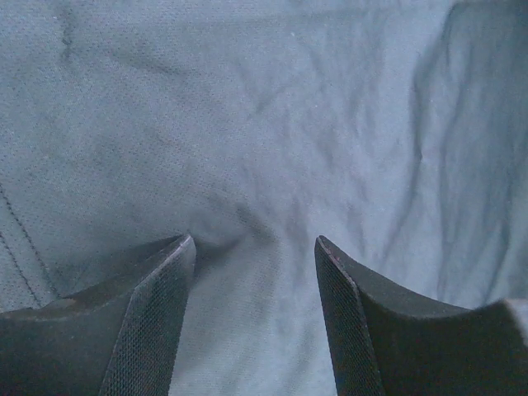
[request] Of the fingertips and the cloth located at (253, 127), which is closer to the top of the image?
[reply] The cloth located at (253, 127) is closer to the top edge than the fingertips.
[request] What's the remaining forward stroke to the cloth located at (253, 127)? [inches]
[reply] Around 1.9 in to go.
